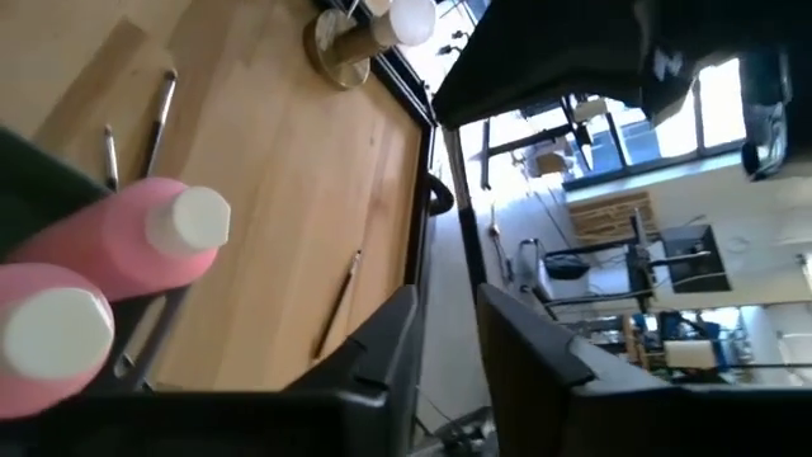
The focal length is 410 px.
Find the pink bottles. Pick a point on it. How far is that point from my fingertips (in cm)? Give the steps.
Where the fingertips would meet: at (454, 298), depth ≈ 10.9 cm
Pink bottles: at (127, 241), depth ≈ 16.3 cm
Ahead = object depth - fingertip depth = 16.3 - 10.9 = 5.4 cm
Right of the fingertips ≈ -12.5 cm
Down from the fingertips ≈ -1.3 cm
Straight-line distance = sqrt(ahead^2 + right^2 + down^2) = sqrt(5.4^2 + (-12.5)^2 + (-1.3)^2) = 13.7 cm
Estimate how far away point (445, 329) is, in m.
2.360
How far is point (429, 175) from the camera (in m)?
0.653
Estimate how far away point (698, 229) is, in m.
3.325
